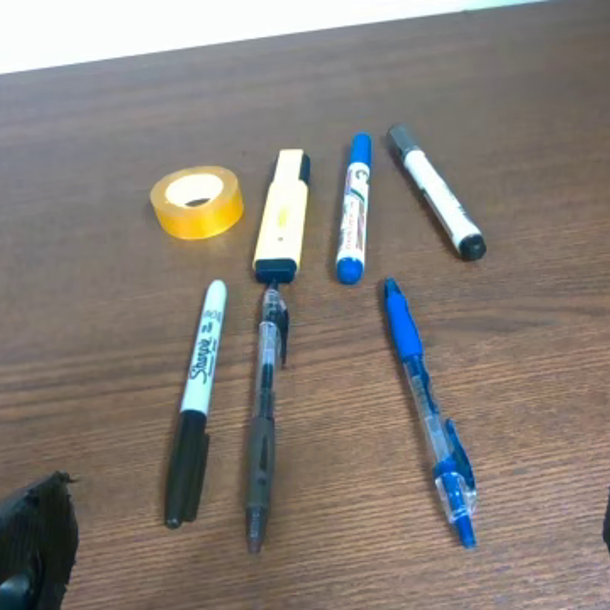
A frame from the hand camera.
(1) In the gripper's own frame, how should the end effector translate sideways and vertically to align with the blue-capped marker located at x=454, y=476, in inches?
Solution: 1.7 inches right, 3.3 inches down
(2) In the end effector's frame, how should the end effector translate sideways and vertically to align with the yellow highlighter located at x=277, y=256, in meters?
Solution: 0.040 meters left, 0.034 meters down
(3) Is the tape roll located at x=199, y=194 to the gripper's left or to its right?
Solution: left
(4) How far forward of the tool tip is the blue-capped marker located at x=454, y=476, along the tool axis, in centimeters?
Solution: about 10.1 centimeters
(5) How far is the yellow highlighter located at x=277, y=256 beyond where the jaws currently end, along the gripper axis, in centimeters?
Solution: about 22.1 centimeters
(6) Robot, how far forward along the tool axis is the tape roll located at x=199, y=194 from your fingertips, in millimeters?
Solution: about 281 millimeters
